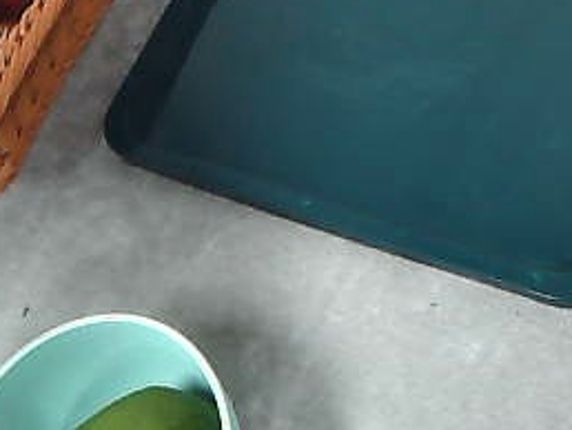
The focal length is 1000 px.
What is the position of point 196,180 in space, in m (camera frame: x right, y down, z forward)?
(-0.043, -0.016, 0.474)

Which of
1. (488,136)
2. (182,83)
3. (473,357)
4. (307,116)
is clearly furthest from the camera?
(182,83)

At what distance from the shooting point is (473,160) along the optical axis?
42.8cm

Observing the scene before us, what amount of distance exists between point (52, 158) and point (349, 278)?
18.1 cm

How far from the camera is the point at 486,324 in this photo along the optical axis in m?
0.400

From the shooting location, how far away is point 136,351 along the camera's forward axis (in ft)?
1.374

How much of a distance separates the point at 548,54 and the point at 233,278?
172mm

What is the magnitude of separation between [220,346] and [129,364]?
4.0 centimetres

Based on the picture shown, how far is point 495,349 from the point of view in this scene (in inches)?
15.55

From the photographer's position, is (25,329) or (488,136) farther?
(25,329)

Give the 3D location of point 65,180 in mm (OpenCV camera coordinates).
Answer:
(-112, -18, 509)

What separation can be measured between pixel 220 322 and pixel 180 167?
0.082 meters

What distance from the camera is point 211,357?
0.439m

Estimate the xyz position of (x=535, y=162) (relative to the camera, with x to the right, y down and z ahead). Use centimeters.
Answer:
(10.5, -2.2, 41.7)

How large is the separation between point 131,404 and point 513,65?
21.8 cm

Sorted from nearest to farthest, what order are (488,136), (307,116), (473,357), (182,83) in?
(473,357) → (488,136) → (307,116) → (182,83)

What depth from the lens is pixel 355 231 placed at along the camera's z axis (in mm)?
432

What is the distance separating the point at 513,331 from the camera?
1.297 feet

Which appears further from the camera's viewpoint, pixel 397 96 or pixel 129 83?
pixel 129 83

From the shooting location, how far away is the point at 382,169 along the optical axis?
442mm

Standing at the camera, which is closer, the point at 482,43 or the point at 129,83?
the point at 482,43

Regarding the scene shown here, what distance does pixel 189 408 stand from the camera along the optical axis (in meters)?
0.392

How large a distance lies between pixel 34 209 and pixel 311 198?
0.150 meters
